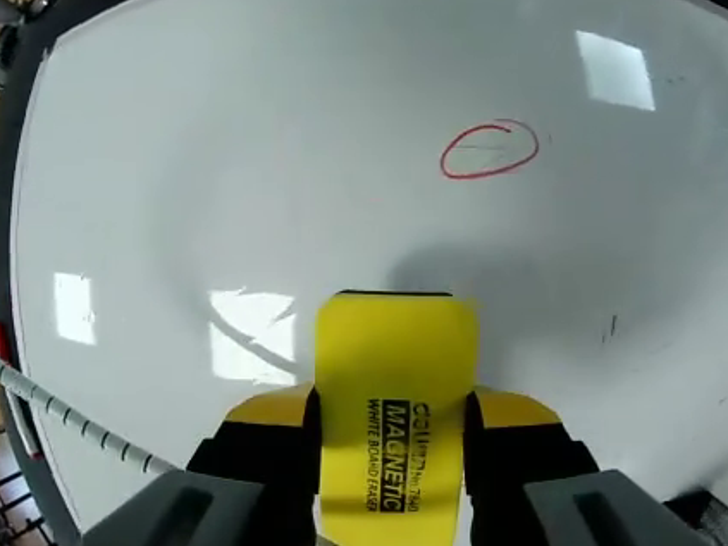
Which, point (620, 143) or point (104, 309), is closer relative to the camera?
point (620, 143)

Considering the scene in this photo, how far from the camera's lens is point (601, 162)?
151 millimetres

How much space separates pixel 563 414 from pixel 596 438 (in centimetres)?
3.1

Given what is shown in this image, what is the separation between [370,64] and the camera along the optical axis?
0.539 feet

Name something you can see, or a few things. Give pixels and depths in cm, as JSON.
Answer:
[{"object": "eraser", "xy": [393, 390], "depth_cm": 9.6}]

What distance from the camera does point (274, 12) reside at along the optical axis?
0.557 ft

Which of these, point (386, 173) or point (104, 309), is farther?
point (104, 309)

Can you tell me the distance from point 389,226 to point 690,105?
208 millimetres

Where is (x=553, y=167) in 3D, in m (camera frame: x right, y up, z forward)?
(0.093, 0.050, 0.155)

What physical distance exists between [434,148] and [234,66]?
124 mm

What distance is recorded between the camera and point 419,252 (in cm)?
16.6

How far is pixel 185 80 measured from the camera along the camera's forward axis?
0.178 metres

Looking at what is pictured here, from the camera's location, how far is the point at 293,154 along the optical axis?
0.562 feet

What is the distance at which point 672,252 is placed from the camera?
0.147m

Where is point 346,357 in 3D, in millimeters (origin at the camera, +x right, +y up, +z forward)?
(-5, -23, 98)

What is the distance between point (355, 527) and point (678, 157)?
24.1 cm

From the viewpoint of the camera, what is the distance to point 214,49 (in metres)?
0.175

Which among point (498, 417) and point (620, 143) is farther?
point (620, 143)
